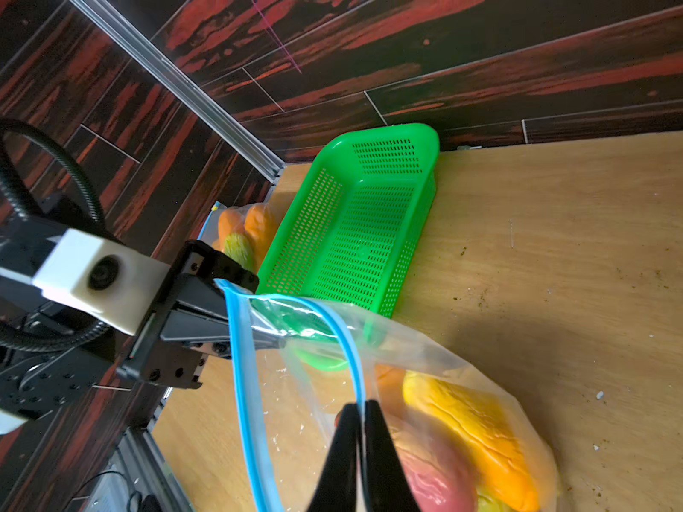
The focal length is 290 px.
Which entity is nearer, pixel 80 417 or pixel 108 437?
pixel 80 417

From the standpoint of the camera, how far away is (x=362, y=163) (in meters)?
0.576

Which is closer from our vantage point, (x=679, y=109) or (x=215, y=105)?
(x=679, y=109)

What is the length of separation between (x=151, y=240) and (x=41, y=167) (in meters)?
0.221

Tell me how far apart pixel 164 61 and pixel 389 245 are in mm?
626

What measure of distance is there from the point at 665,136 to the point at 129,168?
93.5 cm

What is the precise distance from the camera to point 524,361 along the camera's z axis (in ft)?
1.056

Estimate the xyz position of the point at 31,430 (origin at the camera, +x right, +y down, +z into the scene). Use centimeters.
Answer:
(-62.7, 33.0, 61.3)

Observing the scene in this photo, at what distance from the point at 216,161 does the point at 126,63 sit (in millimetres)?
250

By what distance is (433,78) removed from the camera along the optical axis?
0.403 meters

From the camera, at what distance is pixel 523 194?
399 millimetres

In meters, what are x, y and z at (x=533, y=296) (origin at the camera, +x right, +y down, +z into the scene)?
(0.237, 0.046, 0.343)

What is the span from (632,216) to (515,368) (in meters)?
0.213

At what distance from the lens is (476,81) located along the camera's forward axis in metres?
0.381

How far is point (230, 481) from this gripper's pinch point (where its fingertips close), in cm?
54.0

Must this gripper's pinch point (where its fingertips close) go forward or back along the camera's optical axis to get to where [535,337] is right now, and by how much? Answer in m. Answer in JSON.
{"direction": "forward", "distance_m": 0.229}

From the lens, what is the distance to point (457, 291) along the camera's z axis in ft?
1.312

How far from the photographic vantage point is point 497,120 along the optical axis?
1.396 feet

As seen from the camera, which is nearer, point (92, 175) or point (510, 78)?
point (510, 78)

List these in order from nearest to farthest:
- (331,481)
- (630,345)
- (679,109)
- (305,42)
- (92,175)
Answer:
(331,481), (630,345), (679,109), (305,42), (92,175)

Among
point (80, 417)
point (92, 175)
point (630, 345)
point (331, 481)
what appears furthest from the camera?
point (80, 417)

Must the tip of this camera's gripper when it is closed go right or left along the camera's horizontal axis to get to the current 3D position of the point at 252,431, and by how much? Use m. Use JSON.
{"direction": "left", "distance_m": 0.038}

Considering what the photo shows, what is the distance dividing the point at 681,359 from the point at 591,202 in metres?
0.179

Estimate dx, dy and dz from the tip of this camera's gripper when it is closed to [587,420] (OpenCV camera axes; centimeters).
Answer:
(23.8, 10.1, 17.8)

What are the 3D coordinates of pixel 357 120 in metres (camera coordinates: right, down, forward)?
(0.033, -0.247, 0.560)

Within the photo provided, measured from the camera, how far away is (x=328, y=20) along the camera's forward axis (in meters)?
0.392

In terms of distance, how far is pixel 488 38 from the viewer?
0.326 metres
